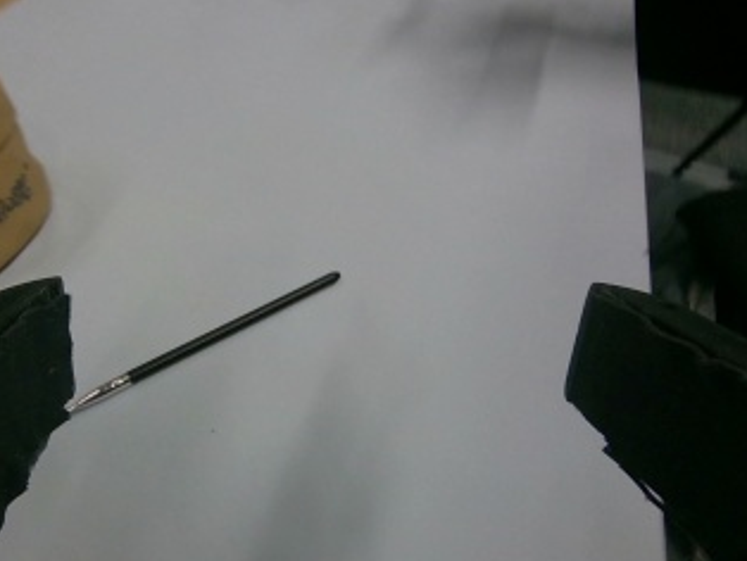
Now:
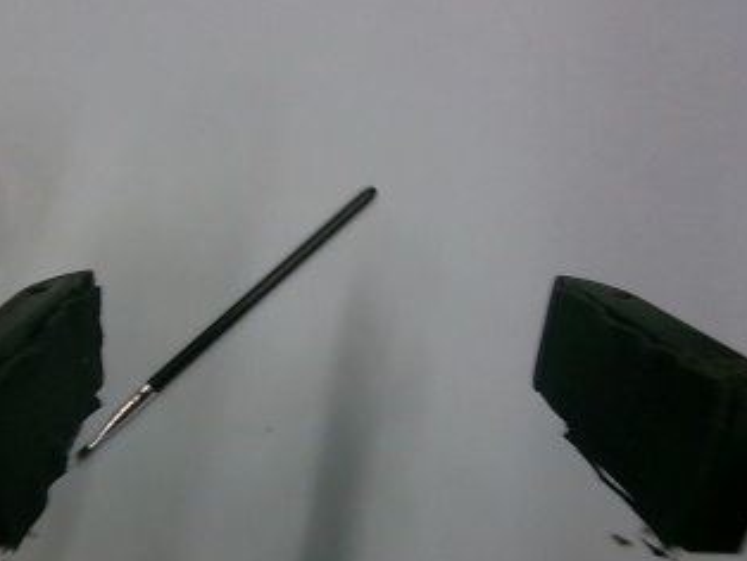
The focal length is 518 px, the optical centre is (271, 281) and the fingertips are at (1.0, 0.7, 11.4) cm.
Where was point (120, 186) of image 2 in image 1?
[147, 230]
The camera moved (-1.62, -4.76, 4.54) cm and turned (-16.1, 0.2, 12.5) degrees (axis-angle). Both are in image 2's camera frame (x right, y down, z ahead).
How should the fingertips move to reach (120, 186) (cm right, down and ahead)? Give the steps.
In image 1: (147, 230)
Lens distortion: small
Corrected for the turn = (147, 230) rotated by (16.1, -0.2, -12.5) degrees = (112, 107)
Parallax in y = 107 - 186 = -79 px
Pixels from centre = 107 - 281 = -174 px
Depth = (focal length · move down - pixels from centre · move ahead) / parallax = (518 · (-4.76) - (-174) · 4.54) / (-79) = (-2465.68 - (-789.96)) / (-79) = -1675.72 / (-79) = 21.2 cm
Right of the camera = (x - centre x) · depth / focal length = (120 - 271) · 21.2 / 518 = -6.2 cm
Down from the camera = (y - centre y) · depth / focal length = (186 - 281) · 21.2 / 518 = -3.9 cm
Offset = (right, down, depth) - fingertips = (-6.2, -3.9, 21.2) - (1.0, 0.7, 11.4) = (-7.2, -4.6, 9.8) cm
Between the fingers? no
